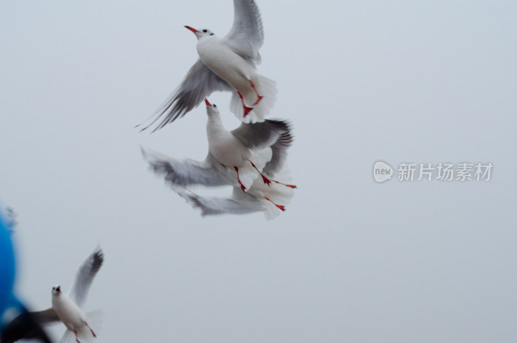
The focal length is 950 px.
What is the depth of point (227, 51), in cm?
327.9
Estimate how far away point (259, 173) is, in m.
3.36
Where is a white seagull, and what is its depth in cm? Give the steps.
Position in the image: (227, 154)
Endpoints: (156, 171), (291, 138)
Apparent size = √((291 − 156)² + (171 − 138)²) = 139 px
True size ≈ 48.0 cm
Distance = focal length × true size / apparent size = 950 × 48.0 / 139 = 328.1 cm
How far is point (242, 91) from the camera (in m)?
3.35
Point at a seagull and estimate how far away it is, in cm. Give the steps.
Position in the image: (226, 177)
Endpoints: (158, 174), (285, 169)
Apparent size = √((285 − 158)² + (174 − 169)²) = 127 px
True size ≈ 45.0 cm
Distance = focal length × true size / apparent size = 950 × 45.0 / 127 = 336.6 cm
